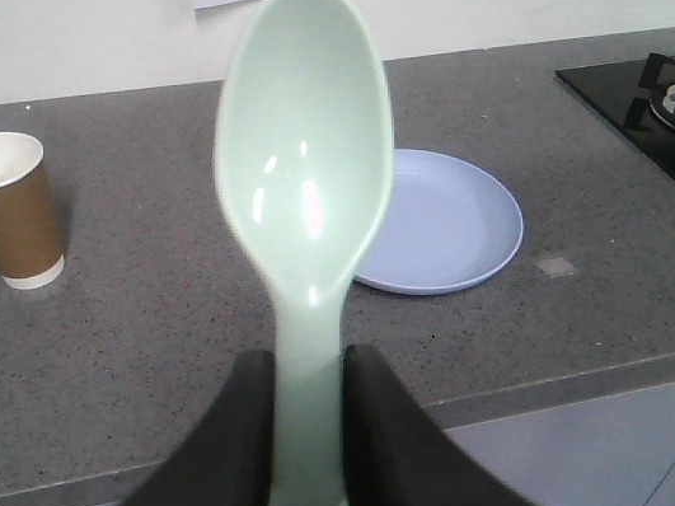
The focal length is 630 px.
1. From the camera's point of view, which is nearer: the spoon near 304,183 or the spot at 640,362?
spoon near 304,183
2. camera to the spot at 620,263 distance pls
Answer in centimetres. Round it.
65
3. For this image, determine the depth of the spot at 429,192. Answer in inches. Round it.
28
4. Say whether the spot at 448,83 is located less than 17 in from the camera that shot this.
no
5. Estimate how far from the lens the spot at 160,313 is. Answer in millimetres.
581
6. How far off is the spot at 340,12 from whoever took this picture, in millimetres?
143
